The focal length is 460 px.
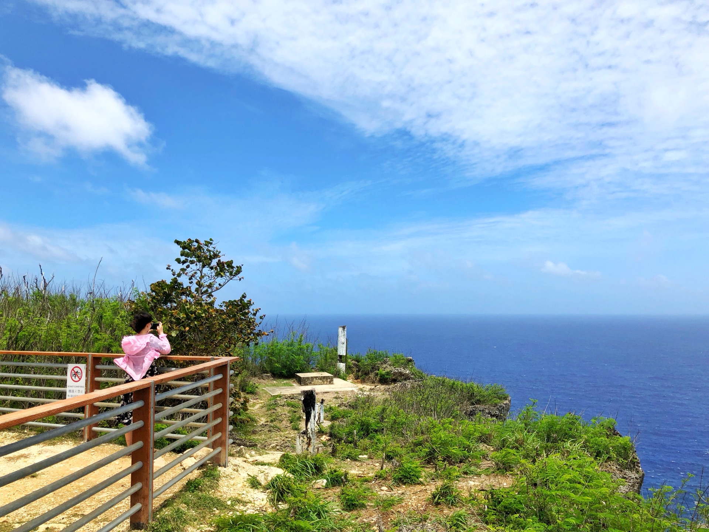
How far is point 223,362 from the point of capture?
566 centimetres

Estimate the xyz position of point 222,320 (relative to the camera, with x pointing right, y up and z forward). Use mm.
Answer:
(-2420, -995, 8461)

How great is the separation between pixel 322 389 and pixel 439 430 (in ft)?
18.6

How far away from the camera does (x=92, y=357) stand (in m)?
6.55

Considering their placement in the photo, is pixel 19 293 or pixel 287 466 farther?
pixel 19 293

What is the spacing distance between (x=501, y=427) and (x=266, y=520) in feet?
16.0

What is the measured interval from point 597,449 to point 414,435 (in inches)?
115

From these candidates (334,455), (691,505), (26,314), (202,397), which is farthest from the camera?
(26,314)

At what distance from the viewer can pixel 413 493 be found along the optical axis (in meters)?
5.48

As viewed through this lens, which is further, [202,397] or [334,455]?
[334,455]

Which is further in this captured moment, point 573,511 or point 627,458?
point 627,458

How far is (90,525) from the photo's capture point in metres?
4.12

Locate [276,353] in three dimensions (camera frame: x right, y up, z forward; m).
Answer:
(-2.45, -2.75, 14.44)

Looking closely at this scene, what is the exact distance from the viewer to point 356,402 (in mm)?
10430

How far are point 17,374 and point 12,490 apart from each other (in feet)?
8.82

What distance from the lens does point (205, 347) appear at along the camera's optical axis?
27.4 ft

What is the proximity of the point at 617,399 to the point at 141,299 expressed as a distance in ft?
115

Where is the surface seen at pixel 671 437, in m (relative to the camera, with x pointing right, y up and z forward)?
(15.65, -8.47, 22.69)

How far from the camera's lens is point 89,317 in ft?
29.8

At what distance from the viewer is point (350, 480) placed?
19.1 ft

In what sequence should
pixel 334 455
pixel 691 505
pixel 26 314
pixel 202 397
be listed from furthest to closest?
pixel 26 314, pixel 691 505, pixel 334 455, pixel 202 397

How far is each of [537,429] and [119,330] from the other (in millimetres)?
7566

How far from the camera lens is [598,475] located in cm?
500
